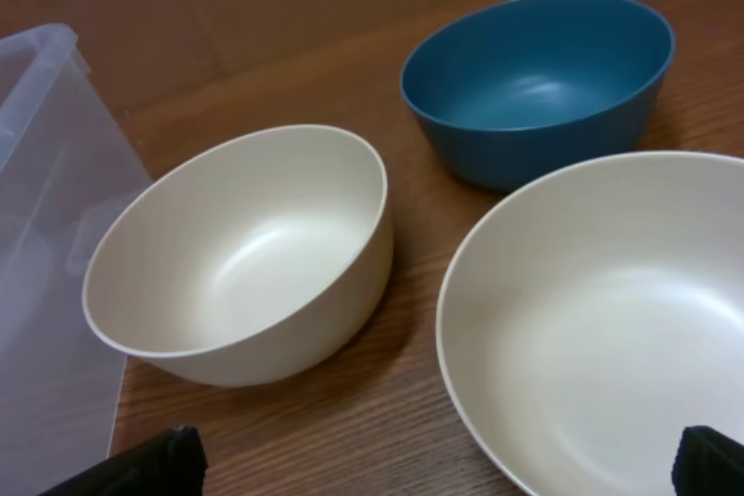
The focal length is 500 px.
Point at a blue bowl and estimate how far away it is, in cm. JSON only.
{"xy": [533, 78], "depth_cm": 38.3}
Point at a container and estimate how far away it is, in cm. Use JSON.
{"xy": [46, 175], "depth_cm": 26.3}
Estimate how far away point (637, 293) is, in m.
0.253
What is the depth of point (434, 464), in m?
0.222
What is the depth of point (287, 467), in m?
0.237
